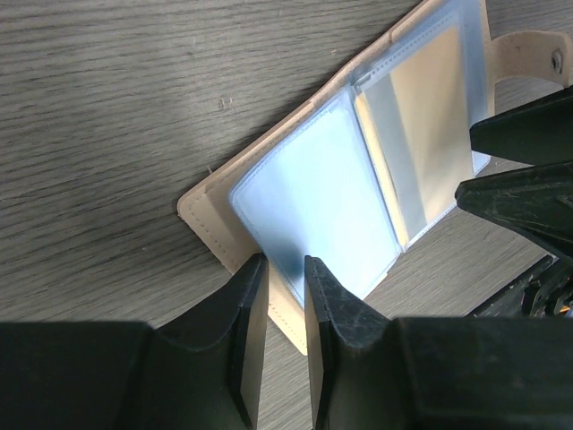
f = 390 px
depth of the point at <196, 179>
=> 127 mm
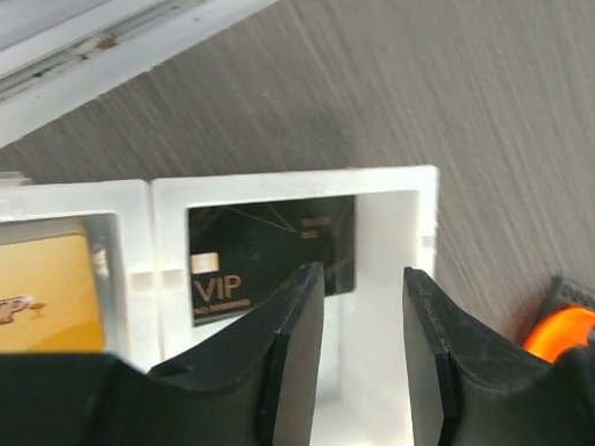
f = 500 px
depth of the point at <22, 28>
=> 254 mm
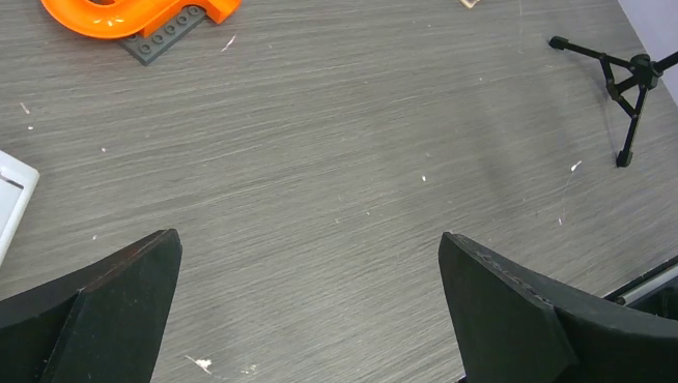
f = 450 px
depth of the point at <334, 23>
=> 492 mm
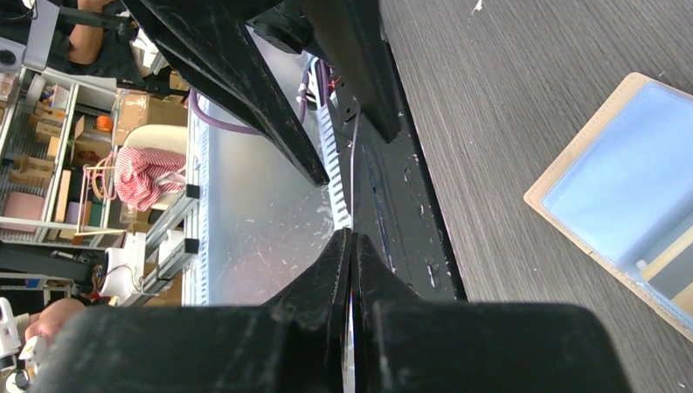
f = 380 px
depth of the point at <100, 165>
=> 3536 mm
